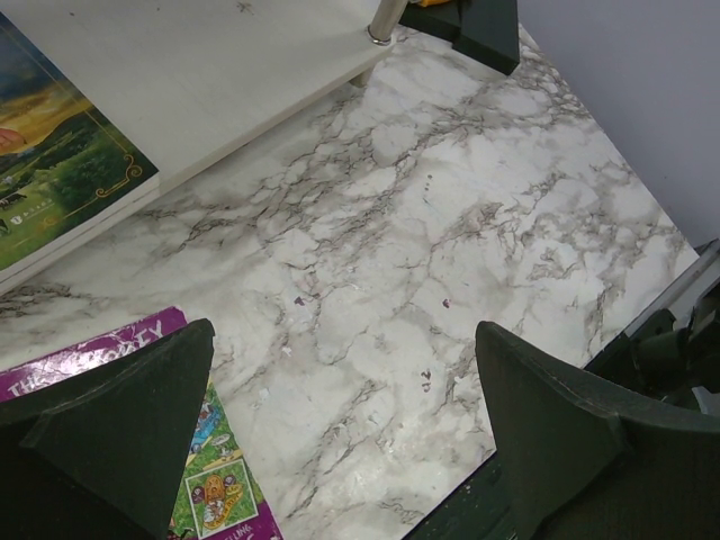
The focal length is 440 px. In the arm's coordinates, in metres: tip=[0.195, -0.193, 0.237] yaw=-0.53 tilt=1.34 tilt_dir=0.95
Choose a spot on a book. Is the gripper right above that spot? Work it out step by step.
Book: at (221, 505)
Going straight down, the gripper lands at: (249, 420)
Error right in the picture ≈ -0.016 m
Error up in the picture ≈ -0.059 m
Picture right, in the arm's axes = (cos(yaw), sin(yaw)) = (cos(-0.53), sin(-0.53)) = (0.863, -0.506)
Picture up, in the arm's axes = (-sin(yaw), cos(yaw)) = (0.506, 0.863)
Move = error right · picture right + error up · picture up = -0.016 · (0.863, -0.506) + (-0.059) · (0.506, 0.863) = (-0.044, -0.043) m
New position = tip + move = (0.195, -0.193) + (-0.044, -0.043) = (0.151, -0.236) m
Distance to move = √((-0.044)² + (-0.043)²) = 0.062 m
Lined up (within 0.02 m)? 0.062 ≥ 0.02, so no
